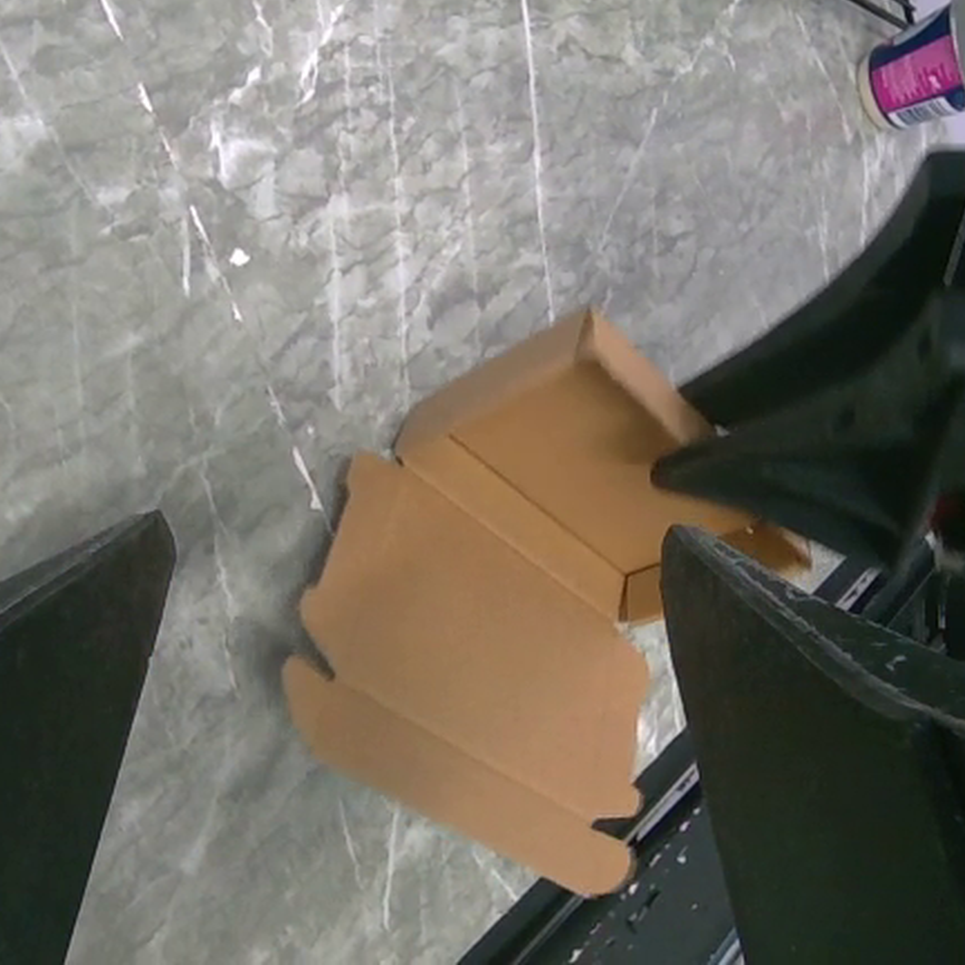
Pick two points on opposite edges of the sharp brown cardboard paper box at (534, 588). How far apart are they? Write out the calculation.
Actual span ≈ 16.1 cm
Opposite edges: (411, 806), (658, 373)
Span in the image = √((658 - 411)² + (806 - 373)²) = 498 px
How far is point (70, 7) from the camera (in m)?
0.26
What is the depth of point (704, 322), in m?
0.43
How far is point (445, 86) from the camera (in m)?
0.35
